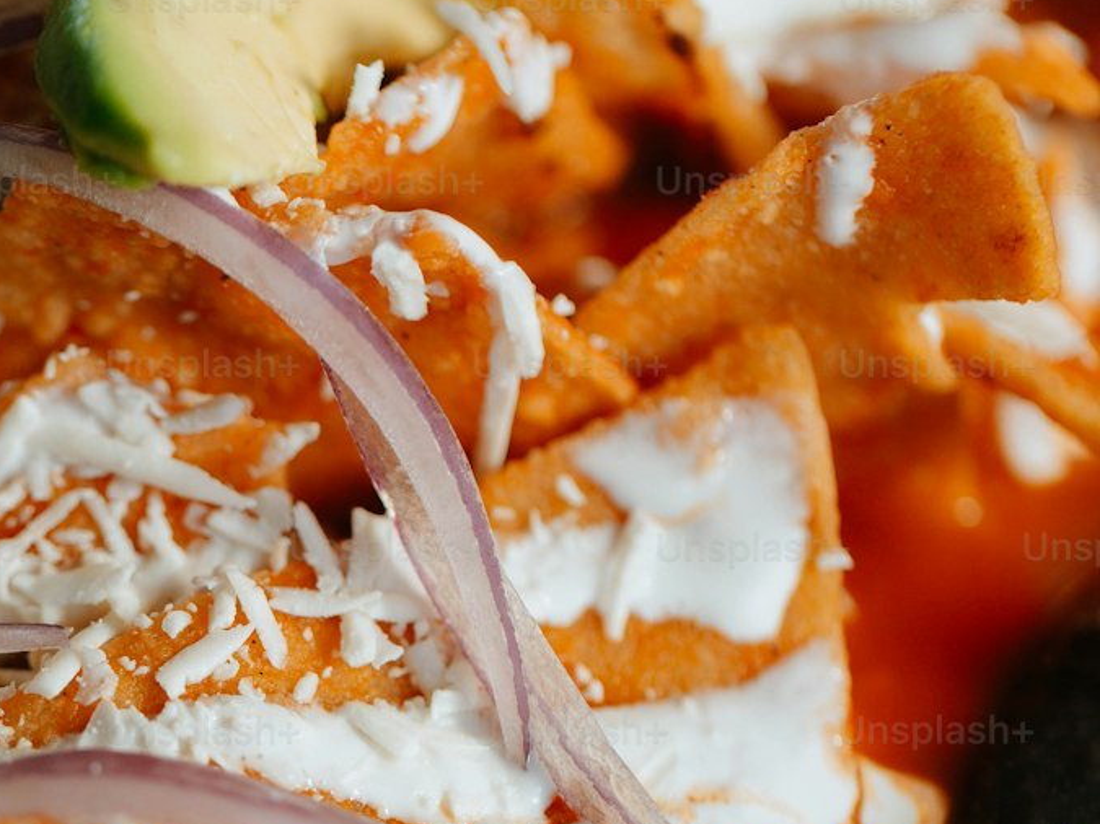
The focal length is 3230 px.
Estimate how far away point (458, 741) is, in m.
0.20
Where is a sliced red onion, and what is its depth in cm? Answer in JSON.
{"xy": [390, 458], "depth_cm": 19.8}
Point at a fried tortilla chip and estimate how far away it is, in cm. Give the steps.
Location: (849, 248)
Edge pixels: (600, 341), (1035, 175)
Span in pixels = sqrt((1035 - 600)^2 + (341 - 175)^2) = 466 px
Real span: about 2.9 cm
Depth = focal length * real span / span in pixels = 3230 * 2.9 / 466 = 20.1 cm
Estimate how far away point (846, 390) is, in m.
0.21
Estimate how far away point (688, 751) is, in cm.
20.3
